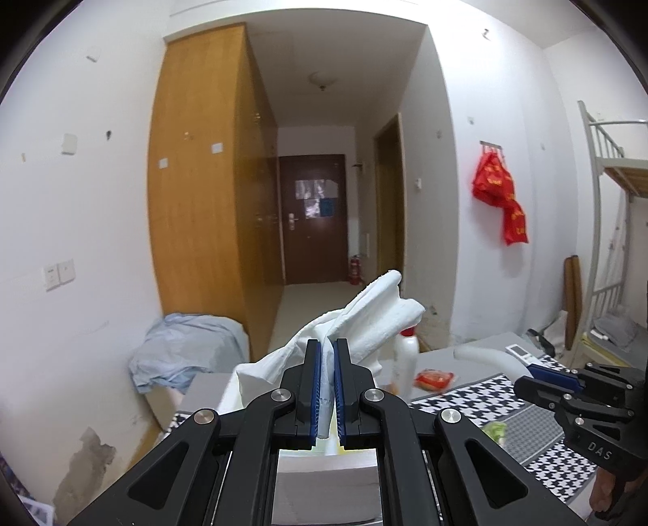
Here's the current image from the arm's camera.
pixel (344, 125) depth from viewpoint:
3.38 metres
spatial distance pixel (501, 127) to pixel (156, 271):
2.43 metres
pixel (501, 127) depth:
1.12 metres
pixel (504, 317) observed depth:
1.46 metres
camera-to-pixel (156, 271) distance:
1.28 metres
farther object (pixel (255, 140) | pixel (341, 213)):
pixel (341, 213)
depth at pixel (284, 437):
0.06 metres
